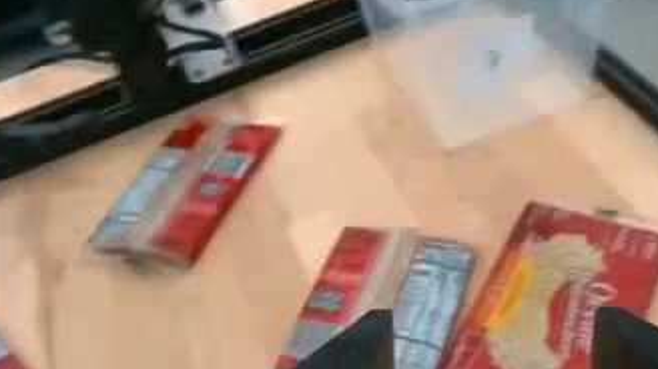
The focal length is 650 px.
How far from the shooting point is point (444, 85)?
0.48m

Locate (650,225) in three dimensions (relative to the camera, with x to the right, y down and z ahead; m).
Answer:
(0.227, 0.028, 0.430)

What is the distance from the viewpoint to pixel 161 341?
1.565 feet

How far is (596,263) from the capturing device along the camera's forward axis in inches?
16.02

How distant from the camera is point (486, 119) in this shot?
520 mm

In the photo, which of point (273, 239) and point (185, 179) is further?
point (185, 179)

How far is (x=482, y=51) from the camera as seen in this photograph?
46.4cm

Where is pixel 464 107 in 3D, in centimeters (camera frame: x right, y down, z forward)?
(10.6, -6.0, 50.0)

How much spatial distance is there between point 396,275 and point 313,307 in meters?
0.06

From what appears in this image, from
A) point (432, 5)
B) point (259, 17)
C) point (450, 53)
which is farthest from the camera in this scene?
point (259, 17)

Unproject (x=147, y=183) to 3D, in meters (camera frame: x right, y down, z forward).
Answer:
(-0.154, 0.000, 0.590)

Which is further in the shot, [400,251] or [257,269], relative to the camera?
[257,269]

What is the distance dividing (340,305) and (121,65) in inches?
13.52

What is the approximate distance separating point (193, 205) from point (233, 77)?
172 mm

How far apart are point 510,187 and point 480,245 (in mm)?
61

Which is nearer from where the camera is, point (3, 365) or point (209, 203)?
point (3, 365)

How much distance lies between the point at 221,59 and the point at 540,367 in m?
0.45

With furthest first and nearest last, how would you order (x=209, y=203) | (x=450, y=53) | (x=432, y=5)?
1. (x=209, y=203)
2. (x=450, y=53)
3. (x=432, y=5)

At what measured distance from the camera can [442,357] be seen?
1.307 ft

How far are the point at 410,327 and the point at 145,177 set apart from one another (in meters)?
0.29

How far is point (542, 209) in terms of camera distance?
452 mm

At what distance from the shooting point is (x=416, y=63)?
0.46 m

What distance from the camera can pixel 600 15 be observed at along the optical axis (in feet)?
1.56
